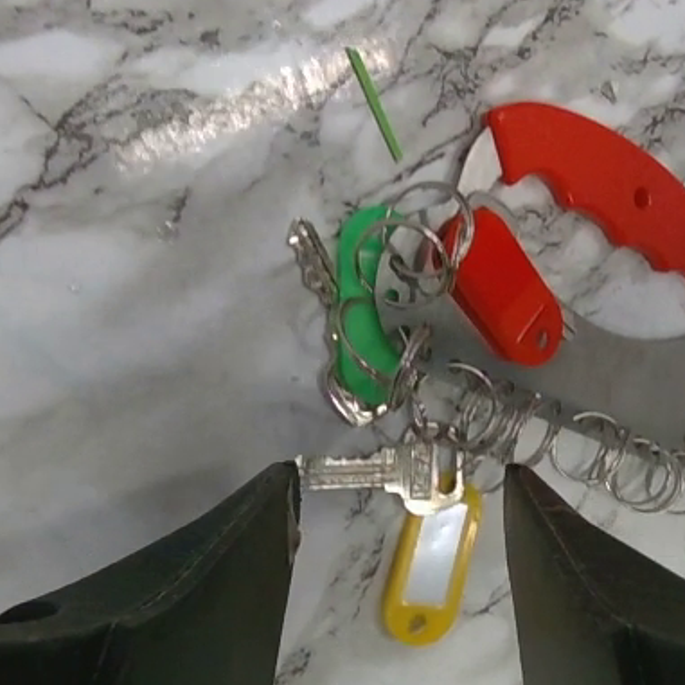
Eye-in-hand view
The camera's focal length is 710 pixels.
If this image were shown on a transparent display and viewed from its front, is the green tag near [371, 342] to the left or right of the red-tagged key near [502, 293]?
Left.

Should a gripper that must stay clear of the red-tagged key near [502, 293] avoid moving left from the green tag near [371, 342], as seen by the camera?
No.

